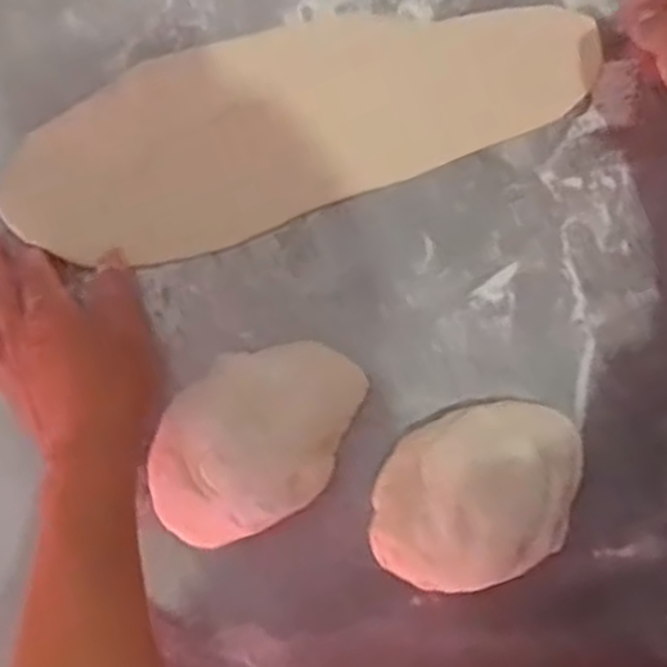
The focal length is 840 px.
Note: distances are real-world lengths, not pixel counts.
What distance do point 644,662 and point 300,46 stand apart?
1.414 feet

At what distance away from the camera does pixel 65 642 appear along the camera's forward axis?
0.344 m

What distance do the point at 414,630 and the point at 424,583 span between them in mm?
32

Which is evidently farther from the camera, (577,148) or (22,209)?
(577,148)

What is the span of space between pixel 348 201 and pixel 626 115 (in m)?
0.183

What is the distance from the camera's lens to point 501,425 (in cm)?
48.5

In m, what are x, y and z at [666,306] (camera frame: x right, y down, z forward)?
(0.200, -0.019, 0.532)

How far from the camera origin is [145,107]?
1.655 ft

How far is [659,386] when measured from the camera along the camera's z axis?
529 mm

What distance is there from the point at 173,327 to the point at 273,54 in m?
0.181

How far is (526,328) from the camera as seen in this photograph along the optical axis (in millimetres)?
514

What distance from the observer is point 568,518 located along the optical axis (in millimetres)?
491

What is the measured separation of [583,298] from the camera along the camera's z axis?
0.521m

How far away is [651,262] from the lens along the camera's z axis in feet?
1.740

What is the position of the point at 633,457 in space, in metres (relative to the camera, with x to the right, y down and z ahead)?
(0.172, 0.070, 0.518)

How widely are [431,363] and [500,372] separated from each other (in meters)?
0.041

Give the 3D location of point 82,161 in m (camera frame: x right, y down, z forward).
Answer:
(-0.154, -0.106, 0.494)

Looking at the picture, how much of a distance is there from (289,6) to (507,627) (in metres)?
0.391

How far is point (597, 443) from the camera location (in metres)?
0.511
